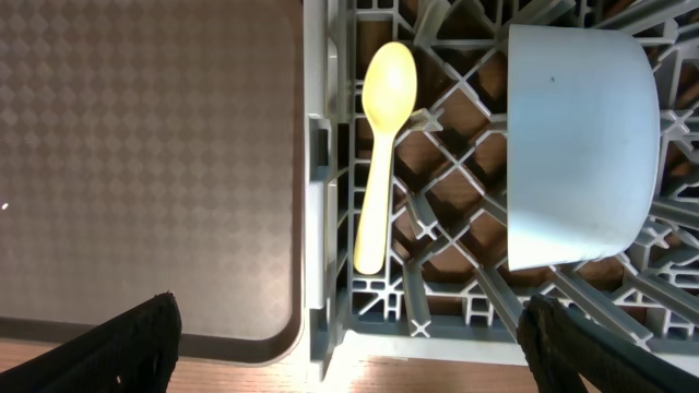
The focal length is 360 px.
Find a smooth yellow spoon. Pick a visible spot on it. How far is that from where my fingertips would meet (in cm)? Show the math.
Where the fingertips would meet: at (345, 325), depth ≈ 9.5 cm
Smooth yellow spoon: at (389, 93), depth ≈ 21.1 cm
Forward = object depth − fingertip depth = 21.1 − 9.5 = 11.6 cm
Right of the fingertips ≈ 2.6 cm
Down from the fingertips ≈ -9.5 cm
Distance = √(forward² + right² + down²) = √(11.6² + 2.6² + (-9.5)²) = 15.2 cm
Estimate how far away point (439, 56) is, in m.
0.23
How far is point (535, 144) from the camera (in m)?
0.13
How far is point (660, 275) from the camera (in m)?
0.24
